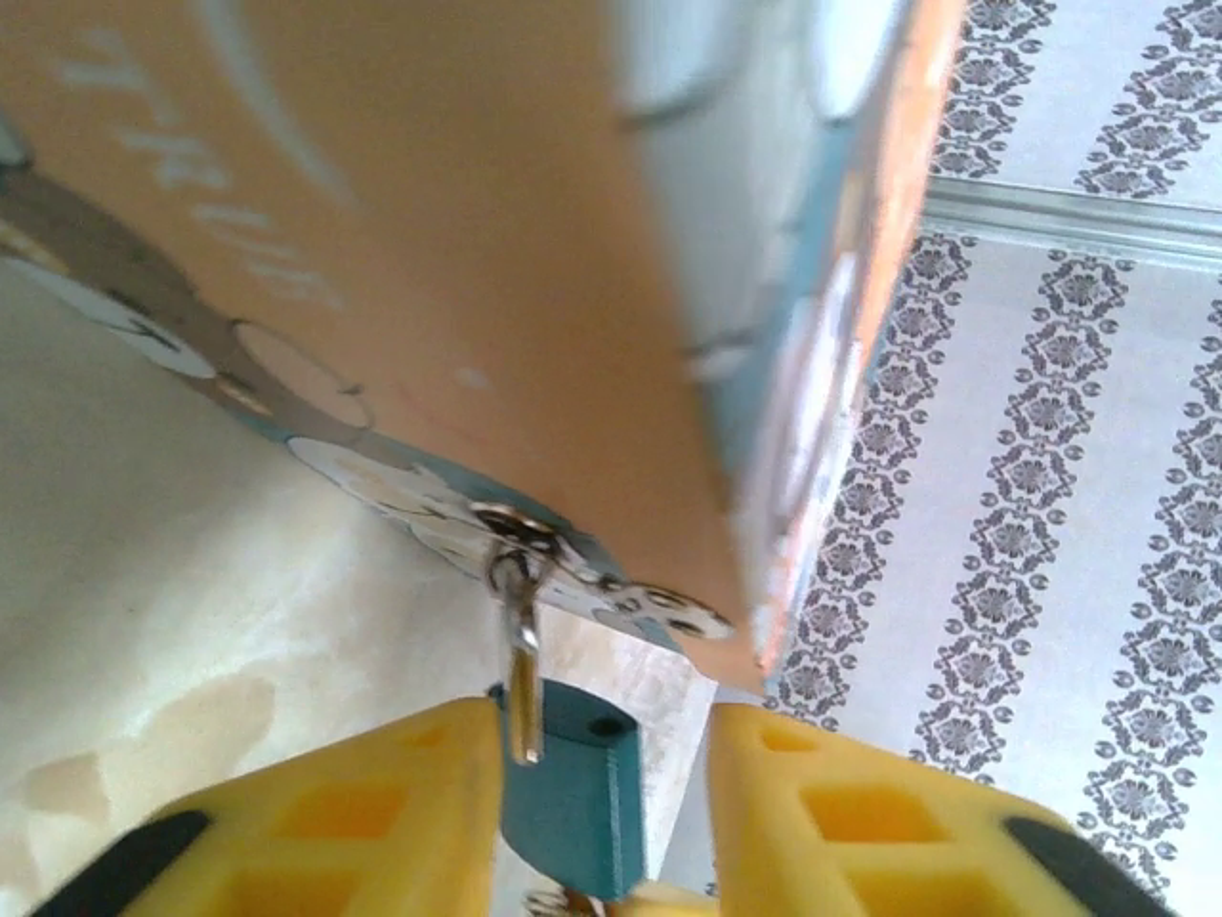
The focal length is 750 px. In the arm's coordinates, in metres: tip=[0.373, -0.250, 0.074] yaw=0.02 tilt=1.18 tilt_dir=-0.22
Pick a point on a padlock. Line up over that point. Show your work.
Padlock: at (573, 786)
Where the gripper would land: (585, 731)
Offset right in the image ≈ -0.002 m
Offset up in the image ≈ -0.009 m
Image right, in the arm's axes = (cos(yaw), sin(yaw)) = (cos(0.02), sin(0.02)) = (1.000, 0.020)
Image up, in the arm's axes = (-sin(yaw), cos(yaw)) = (-0.020, 1.000)
Move = offset right × image right + offset up × image up = -0.002 × (1.000, 0.020) + (-0.009) × (-0.020, 1.000) = (-0.002, -0.009) m
Target = tip + move = (0.373, -0.250) + (-0.002, -0.009) = (0.371, -0.259) m
Distance to move = √((-0.002)² + (-0.009)²) = 0.009 m
Already lined up (within 0.02 m)? 0.009 < 0.02, so yes
